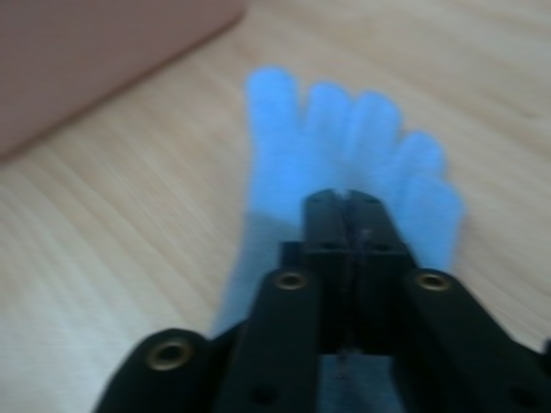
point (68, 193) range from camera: 163 mm
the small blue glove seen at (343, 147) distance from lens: 112 mm
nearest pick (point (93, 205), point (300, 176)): Point (300, 176)
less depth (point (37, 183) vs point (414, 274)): Point (414, 274)
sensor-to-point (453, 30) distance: 192 mm
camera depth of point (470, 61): 179 mm
